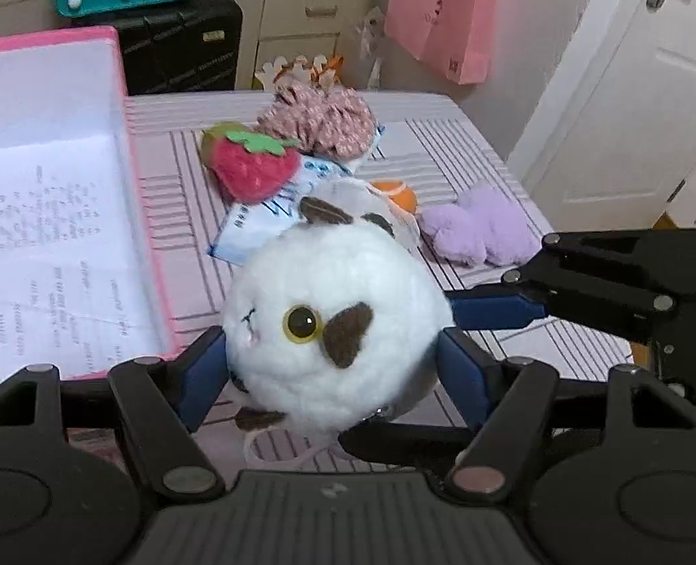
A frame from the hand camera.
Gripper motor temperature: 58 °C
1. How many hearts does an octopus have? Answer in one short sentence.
An octopus has three hearts.
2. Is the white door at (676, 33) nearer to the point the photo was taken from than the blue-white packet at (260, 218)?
nope
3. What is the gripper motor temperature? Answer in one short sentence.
The gripper motor temperature is 58 °C.
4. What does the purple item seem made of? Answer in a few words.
Soft, fuzzy fabric
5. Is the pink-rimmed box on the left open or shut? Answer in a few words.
Open
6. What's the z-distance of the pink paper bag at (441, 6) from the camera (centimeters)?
94.4 cm
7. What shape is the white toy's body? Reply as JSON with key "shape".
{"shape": "round"}
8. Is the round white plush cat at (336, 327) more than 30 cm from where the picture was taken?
nope
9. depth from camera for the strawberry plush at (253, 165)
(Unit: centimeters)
35.0 cm
